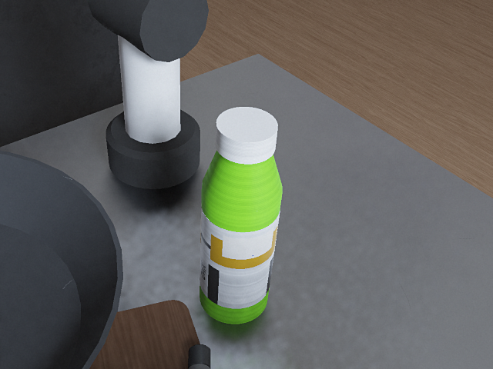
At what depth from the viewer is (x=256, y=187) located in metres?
0.297

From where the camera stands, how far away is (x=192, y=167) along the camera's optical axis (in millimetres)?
452

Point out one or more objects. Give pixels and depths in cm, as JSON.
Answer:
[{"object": "bottle", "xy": [239, 216], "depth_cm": 30.2}]

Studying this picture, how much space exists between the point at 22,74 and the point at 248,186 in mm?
581

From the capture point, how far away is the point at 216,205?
0.303 m

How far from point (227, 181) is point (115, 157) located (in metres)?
0.165

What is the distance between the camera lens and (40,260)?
1.249 feet

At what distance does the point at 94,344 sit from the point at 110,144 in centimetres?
17.7

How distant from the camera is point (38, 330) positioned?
34.1 cm

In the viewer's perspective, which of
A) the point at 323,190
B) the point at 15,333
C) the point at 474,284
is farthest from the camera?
the point at 323,190

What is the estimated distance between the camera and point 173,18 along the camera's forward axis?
36.8cm

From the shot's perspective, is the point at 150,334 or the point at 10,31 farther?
the point at 10,31

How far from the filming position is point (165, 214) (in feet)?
1.405

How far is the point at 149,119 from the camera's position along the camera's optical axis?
16.50 inches

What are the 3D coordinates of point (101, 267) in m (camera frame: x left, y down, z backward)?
(0.084, 0.048, -0.346)

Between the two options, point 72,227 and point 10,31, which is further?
point 10,31

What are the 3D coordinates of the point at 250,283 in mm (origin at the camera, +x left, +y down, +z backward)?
(-2, 56, -338)

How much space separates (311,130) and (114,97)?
18.25 inches
